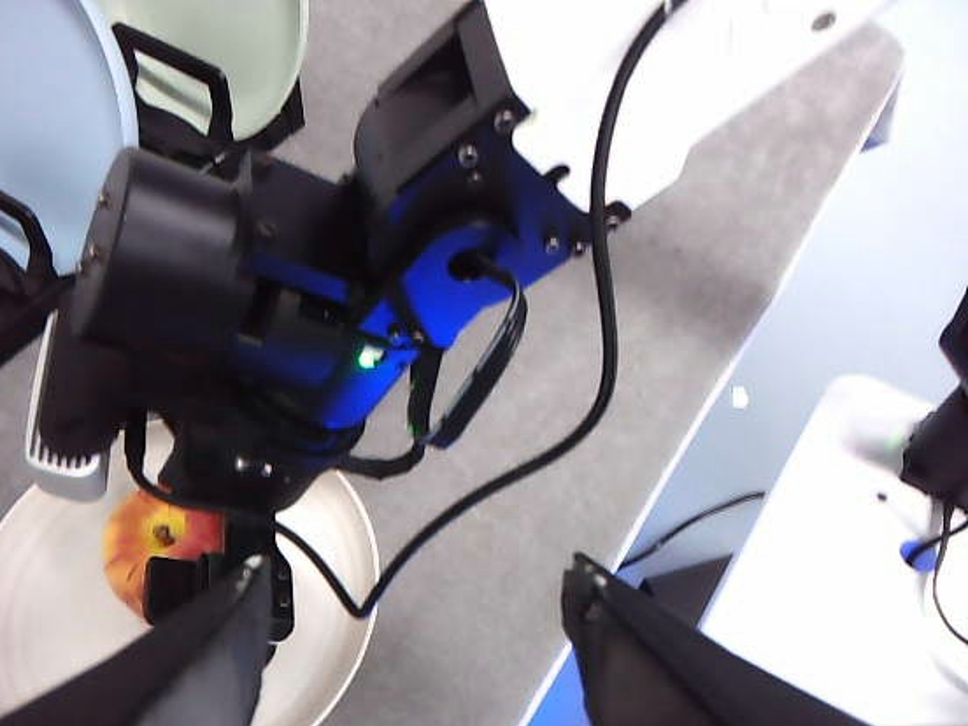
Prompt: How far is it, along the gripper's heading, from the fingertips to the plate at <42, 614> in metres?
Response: 0.233

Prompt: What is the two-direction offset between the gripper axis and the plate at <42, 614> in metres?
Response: 0.192 left, then 0.163 down

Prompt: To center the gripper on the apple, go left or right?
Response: left

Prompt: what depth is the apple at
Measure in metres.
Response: 0.383

